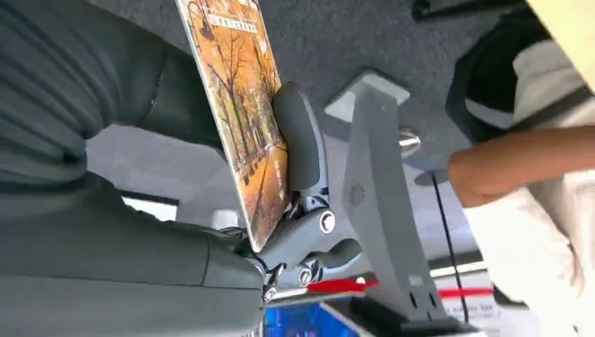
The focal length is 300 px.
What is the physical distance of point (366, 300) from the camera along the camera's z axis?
3.345 ft
